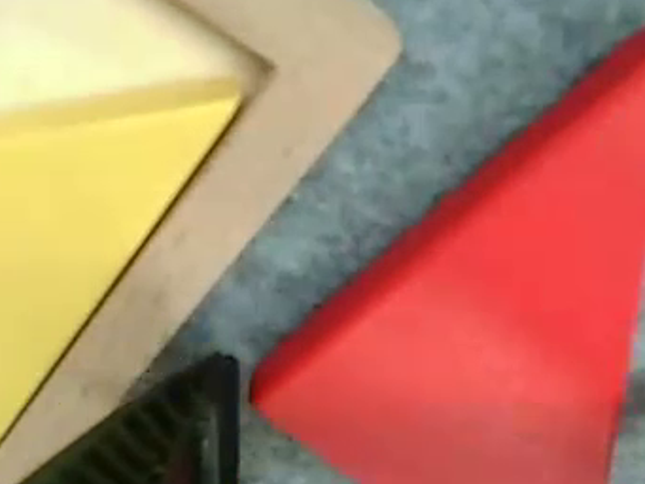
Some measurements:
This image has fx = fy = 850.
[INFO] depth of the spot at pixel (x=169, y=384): 109 mm
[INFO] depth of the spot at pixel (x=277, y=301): 116 mm
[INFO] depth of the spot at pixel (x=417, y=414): 114 mm
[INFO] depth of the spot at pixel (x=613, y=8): 96 mm
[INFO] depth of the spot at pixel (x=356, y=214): 109 mm
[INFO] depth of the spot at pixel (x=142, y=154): 94 mm
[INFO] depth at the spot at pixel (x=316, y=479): 132 mm
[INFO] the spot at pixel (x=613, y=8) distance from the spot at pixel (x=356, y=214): 38 mm
